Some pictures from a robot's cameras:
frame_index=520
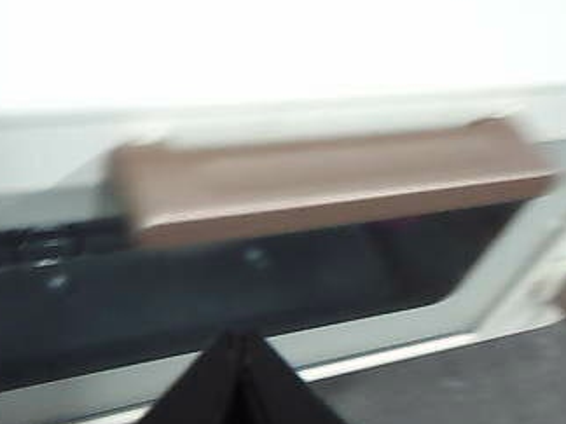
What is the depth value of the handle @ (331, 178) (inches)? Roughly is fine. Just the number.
8
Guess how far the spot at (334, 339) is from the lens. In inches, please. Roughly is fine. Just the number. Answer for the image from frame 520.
14
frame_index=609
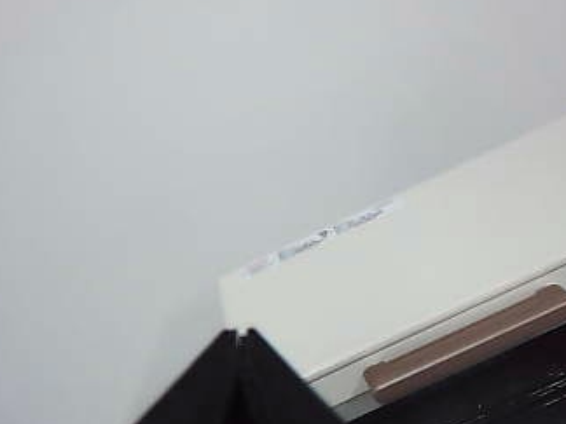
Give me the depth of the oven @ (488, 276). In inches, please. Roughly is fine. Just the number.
20
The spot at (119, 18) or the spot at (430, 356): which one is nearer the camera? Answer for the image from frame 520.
spot at (119, 18)
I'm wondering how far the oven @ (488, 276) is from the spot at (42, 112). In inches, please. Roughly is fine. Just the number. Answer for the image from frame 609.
19
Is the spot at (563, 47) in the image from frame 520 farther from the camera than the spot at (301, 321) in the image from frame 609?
no
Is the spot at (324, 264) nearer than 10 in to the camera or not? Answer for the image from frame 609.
no
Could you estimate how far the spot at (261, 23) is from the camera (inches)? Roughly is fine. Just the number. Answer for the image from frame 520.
9
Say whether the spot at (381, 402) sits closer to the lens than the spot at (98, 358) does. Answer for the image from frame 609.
yes
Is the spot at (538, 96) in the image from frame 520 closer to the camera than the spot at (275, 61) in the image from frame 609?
yes
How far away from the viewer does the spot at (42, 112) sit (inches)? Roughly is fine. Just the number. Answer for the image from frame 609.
31
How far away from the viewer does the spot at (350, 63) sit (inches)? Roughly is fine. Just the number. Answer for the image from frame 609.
32
